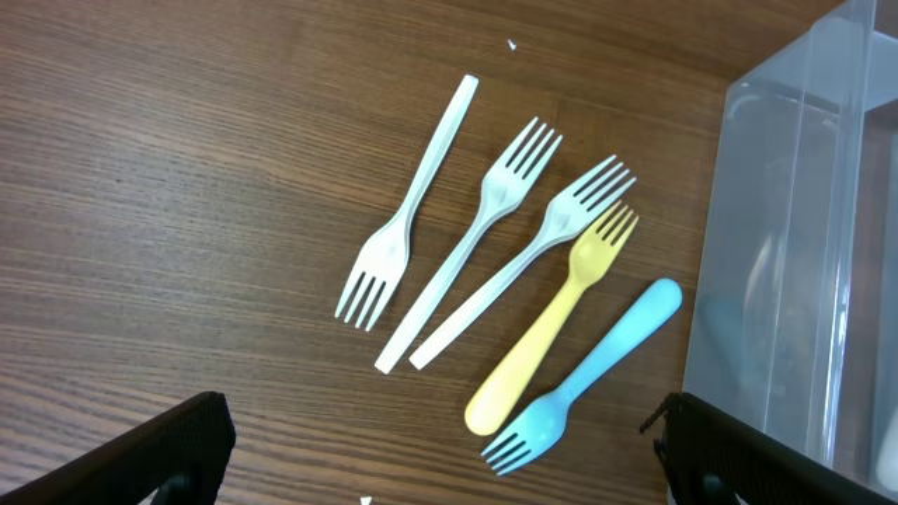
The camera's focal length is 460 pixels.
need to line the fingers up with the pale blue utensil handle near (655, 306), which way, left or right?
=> right
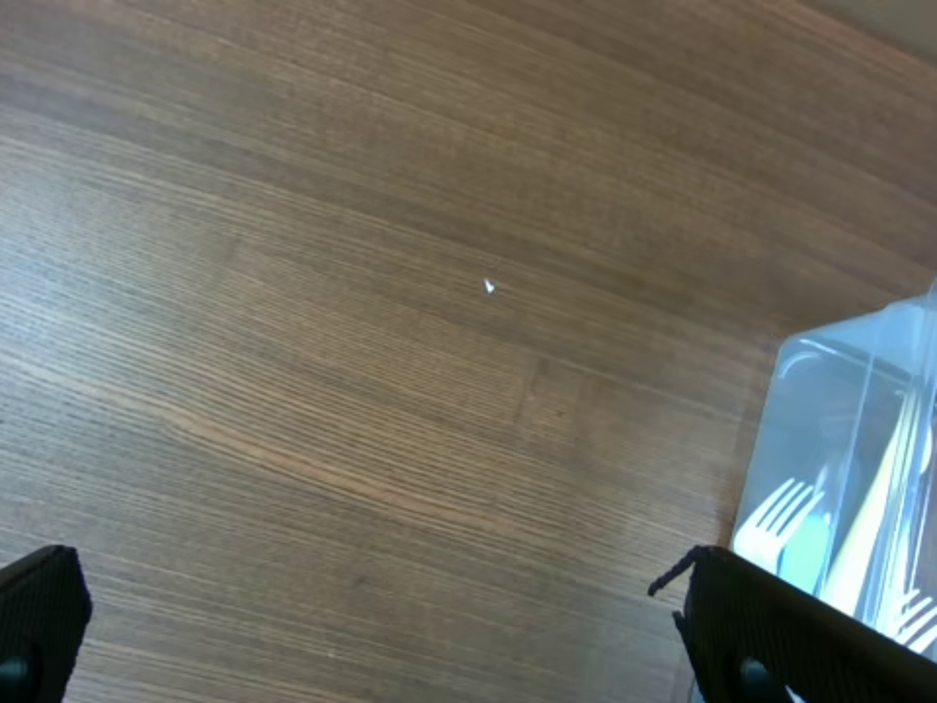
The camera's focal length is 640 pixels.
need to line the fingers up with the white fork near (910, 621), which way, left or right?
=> right
